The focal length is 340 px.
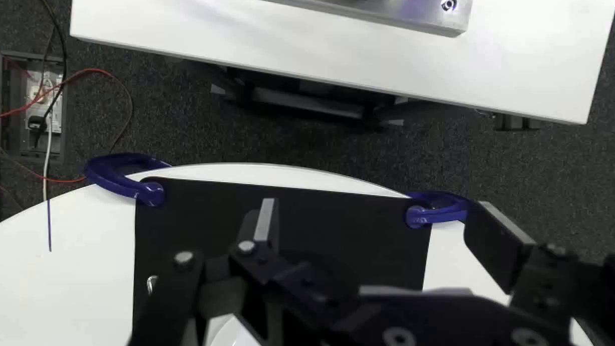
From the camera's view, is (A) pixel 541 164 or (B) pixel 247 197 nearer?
(B) pixel 247 197

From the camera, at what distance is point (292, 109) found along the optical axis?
3.794 feet

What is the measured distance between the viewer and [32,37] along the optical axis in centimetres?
108.1

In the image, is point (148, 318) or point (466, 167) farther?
point (466, 167)

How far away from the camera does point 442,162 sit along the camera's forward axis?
1209 mm

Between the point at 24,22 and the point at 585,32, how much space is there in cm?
143.1

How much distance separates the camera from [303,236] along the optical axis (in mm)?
442

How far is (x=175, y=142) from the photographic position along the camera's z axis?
1146mm

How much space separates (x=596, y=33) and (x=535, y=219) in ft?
3.306

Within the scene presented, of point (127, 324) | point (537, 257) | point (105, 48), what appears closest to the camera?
point (537, 257)

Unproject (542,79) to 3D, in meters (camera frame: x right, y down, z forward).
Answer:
(0.292, -0.116, 0.431)

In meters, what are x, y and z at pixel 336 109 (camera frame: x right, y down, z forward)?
(0.095, -0.209, 1.126)

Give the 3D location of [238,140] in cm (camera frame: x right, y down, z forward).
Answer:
(-23.5, -11.2, 115.8)

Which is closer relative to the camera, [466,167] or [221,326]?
[221,326]

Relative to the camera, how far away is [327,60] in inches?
16.28

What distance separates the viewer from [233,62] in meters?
0.407

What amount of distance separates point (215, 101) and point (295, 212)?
2.661 feet

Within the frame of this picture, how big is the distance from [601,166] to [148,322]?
1592 mm

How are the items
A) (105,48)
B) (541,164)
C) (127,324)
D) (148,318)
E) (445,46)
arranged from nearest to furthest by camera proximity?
(148,318) < (445,46) < (127,324) < (105,48) < (541,164)

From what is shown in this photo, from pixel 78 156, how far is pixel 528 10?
4.146ft

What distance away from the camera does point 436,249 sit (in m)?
0.454

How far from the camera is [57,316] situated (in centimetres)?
44.0

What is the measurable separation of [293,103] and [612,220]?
1.236 meters
